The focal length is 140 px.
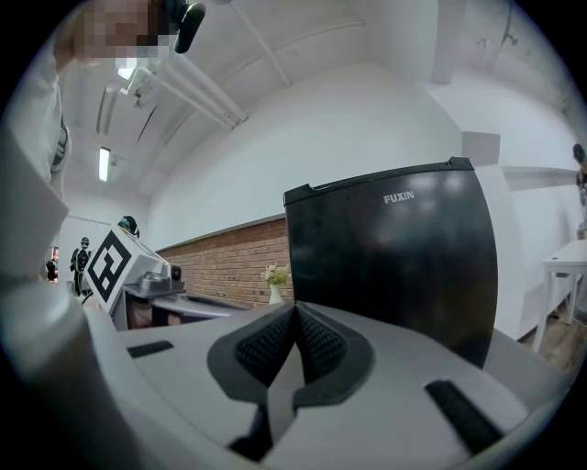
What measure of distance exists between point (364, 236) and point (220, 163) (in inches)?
71.31

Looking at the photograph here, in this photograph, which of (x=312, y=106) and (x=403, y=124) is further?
(x=312, y=106)

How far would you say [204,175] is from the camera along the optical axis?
5.146 ft

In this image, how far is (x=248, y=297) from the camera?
1.188 meters

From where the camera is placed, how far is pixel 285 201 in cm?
27.8

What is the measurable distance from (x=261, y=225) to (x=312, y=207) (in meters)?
1.029

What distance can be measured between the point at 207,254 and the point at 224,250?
33.7 cm

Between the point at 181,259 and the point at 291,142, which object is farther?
the point at 181,259

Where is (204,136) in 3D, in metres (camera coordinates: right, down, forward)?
(-1.566, -1.645, 1.788)

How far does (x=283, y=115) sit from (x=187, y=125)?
172.0 centimetres

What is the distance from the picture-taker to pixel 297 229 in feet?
0.851

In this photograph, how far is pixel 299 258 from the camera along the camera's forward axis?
0.826 ft

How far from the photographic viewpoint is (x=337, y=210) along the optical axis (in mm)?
232

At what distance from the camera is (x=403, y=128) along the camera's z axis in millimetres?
688

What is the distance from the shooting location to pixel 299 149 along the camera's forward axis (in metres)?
1.011

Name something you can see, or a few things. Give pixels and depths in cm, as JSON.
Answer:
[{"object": "fridge", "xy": [394, 258], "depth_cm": 18.8}]

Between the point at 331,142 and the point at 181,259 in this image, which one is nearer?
the point at 331,142

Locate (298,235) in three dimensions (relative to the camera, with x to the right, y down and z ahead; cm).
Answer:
(0.3, 0.3, 25.8)
